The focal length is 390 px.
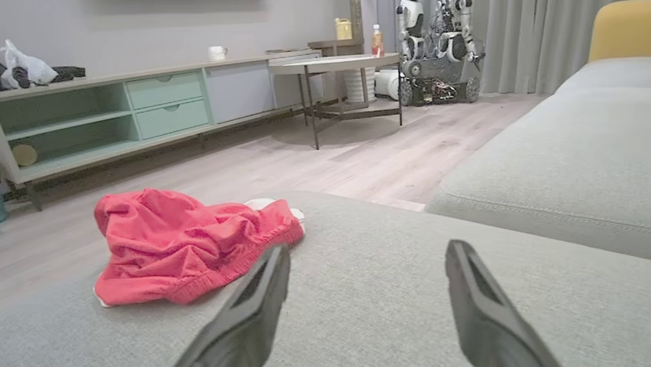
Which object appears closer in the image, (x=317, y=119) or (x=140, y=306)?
(x=140, y=306)

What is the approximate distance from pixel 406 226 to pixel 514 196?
0.233m

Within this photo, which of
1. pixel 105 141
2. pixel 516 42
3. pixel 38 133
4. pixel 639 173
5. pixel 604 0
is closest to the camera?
pixel 639 173

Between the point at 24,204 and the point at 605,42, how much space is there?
10.855 feet

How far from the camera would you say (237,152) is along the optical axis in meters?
2.422

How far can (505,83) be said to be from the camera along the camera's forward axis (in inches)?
138.43

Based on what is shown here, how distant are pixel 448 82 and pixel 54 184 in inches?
111.73

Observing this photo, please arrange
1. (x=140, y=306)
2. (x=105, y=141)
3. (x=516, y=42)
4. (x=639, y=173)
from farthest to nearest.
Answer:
(x=516, y=42) → (x=105, y=141) → (x=639, y=173) → (x=140, y=306)

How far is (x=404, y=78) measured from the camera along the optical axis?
3.390 metres

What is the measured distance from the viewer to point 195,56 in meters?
2.668

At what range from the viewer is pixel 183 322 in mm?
323

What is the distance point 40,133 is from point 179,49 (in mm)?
977

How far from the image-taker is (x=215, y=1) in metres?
2.717

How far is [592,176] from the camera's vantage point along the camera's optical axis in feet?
1.814

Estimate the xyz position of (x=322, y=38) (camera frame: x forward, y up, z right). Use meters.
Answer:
(3.526, 1.253, -0.018)

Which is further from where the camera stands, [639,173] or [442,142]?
[442,142]

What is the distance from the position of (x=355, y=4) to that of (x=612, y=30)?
1.978 meters

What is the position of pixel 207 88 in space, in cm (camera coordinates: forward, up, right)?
(236.0, 53.7, -66.8)

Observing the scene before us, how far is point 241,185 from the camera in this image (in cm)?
184.0

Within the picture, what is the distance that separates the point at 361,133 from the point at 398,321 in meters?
2.287

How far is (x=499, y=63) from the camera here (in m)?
3.499

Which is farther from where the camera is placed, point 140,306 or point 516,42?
point 516,42

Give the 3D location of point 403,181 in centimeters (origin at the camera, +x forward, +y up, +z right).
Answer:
(162.5, 0.6, 32.9)
